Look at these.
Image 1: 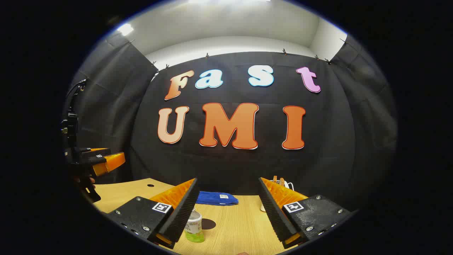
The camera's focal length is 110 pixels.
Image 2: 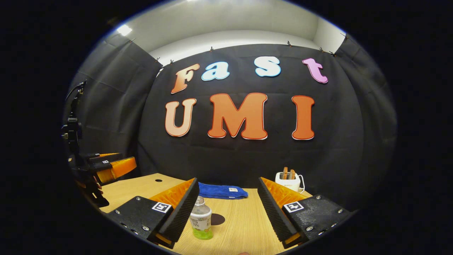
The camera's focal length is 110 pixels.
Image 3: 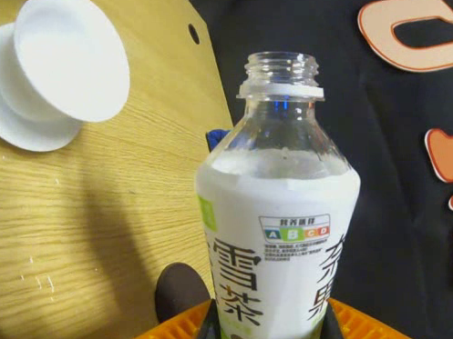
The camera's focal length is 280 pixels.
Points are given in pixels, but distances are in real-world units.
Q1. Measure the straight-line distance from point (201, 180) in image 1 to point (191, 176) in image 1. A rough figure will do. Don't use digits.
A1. Six centimetres

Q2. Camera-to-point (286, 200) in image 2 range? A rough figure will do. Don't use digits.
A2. Seven centimetres

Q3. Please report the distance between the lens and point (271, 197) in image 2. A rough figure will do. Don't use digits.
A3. Eight centimetres

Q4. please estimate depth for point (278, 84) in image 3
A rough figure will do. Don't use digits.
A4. Nine centimetres

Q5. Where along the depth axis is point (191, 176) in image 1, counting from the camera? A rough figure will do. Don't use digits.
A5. Sixty-one centimetres

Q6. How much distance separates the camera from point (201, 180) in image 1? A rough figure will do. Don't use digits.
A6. Sixty-one centimetres

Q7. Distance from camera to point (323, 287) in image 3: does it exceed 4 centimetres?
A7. Yes

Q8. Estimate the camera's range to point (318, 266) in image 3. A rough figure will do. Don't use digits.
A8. Nine centimetres

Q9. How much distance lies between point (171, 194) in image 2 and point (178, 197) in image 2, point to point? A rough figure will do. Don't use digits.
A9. One centimetre

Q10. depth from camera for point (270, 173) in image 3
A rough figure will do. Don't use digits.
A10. Eight centimetres

